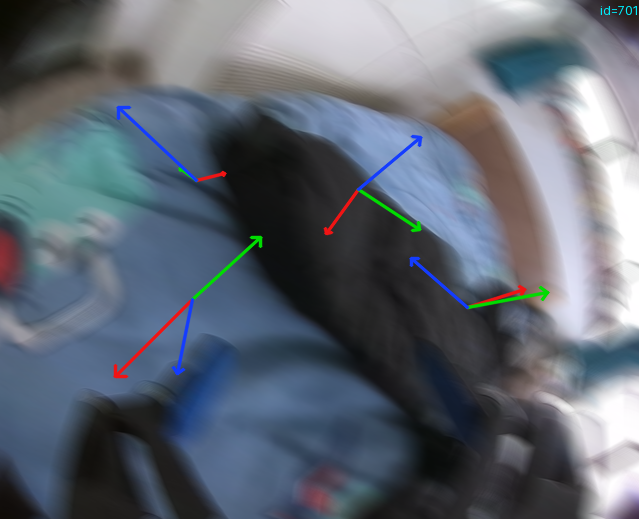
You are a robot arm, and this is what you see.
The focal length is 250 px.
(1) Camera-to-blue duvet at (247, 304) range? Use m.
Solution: The distance between the lens and the blue duvet at (247, 304) is 0.158 m.
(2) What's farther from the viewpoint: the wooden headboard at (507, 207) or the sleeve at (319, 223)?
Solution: As for the wooden headboard at (507, 207) and the sleeve at (319, 223), the farther away is the wooden headboard.
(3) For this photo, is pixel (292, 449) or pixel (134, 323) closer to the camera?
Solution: Comparing how far pixel (292, 449) and pixel (134, 323) are from the camera, the nearer is pixel (134, 323).
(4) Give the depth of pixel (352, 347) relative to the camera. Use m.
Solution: Judging by eye, pixel (352, 347) is 0.174 m from the camera.
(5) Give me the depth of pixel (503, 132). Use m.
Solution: The camera's distance to pixel (503, 132) comes out to 1.080 m.
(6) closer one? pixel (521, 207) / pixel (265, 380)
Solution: Comparing how far pixel (521, 207) and pixel (265, 380) are from the camera, the nearer is pixel (265, 380).
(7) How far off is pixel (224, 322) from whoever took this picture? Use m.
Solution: Measured from the camera, pixel (224, 322) is 0.145 m away.
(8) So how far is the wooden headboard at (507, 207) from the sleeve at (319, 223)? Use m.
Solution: Between the wooden headboard at (507, 207) and the sleeve at (319, 223), the distance is 1.722 m.
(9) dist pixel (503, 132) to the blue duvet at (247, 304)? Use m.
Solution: A straight line from pixel (503, 132) to the blue duvet at (247, 304) would be 1.779 m long.
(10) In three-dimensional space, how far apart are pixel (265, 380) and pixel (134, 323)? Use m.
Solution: Taking depth into account, pixel (265, 380) and pixel (134, 323) are 0.090 m apart.
